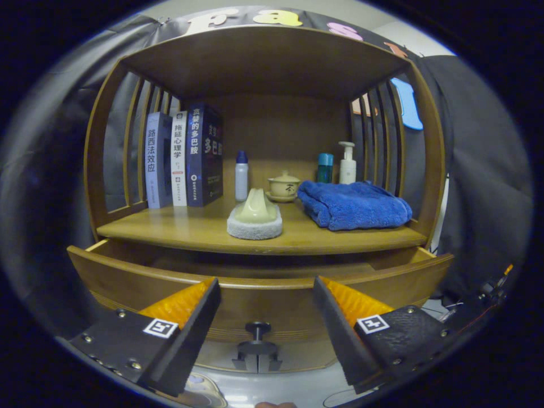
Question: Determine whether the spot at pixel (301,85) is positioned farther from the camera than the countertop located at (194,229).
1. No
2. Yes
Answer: 2.

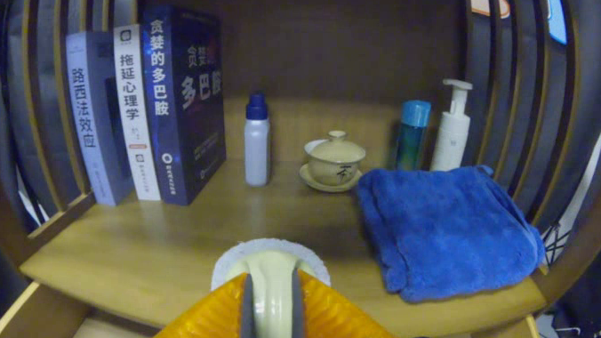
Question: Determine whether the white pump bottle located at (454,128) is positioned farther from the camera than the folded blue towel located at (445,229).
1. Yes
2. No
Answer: 1.

